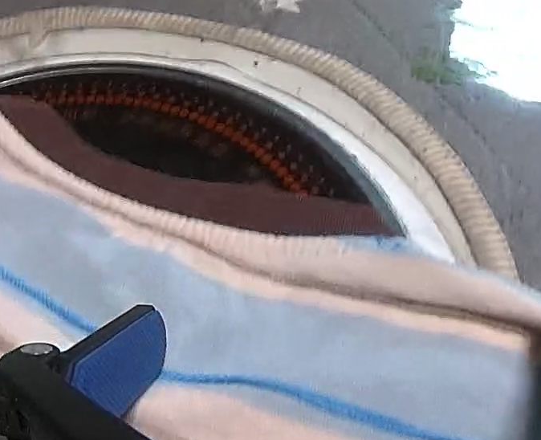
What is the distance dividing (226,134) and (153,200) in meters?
0.05

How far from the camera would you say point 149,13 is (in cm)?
27.4

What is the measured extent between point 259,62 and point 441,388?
0.17 metres

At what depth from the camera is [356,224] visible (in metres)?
0.20

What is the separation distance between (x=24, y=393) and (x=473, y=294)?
122 mm

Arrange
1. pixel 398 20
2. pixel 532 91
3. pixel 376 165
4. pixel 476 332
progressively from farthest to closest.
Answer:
1. pixel 398 20
2. pixel 532 91
3. pixel 376 165
4. pixel 476 332

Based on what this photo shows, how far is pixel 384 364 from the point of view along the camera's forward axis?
6.06 inches

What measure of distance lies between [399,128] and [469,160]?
0.03 m

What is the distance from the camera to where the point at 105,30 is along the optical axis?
27.0 cm

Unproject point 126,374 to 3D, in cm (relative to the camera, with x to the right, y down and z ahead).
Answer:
(-3.0, 3.2, 12.0)

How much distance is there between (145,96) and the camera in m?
0.24

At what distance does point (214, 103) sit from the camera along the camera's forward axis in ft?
0.78

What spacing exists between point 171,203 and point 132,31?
11.8cm

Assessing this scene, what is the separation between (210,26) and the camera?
26.7 cm

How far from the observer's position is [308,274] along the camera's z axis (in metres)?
0.17

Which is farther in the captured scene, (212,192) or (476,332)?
(212,192)

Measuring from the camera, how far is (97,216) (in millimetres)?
187

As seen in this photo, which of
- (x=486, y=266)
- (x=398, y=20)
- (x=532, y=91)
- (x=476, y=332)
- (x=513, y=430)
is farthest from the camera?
(x=398, y=20)

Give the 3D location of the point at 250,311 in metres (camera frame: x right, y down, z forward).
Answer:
(-0.006, 0.025, 0.167)

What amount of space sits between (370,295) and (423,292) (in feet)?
0.05

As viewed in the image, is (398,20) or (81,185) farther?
(398,20)

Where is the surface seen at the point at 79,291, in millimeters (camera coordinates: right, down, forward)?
(-57, 21, 169)

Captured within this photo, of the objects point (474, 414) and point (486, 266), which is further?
point (486, 266)
